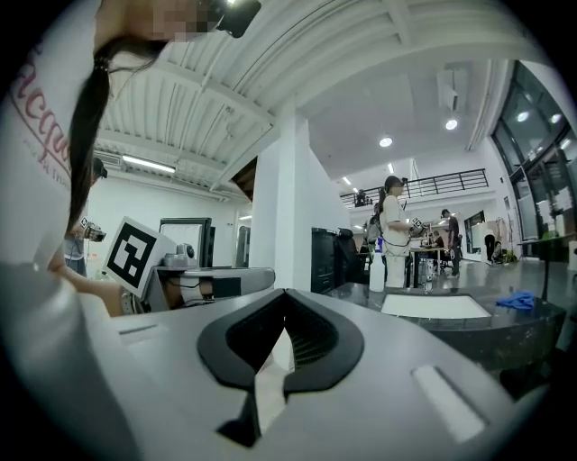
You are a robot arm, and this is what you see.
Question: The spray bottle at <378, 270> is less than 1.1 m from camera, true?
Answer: Yes.

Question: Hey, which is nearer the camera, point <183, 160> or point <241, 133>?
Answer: Point <241, 133>.

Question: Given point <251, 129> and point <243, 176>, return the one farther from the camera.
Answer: Point <243, 176>.

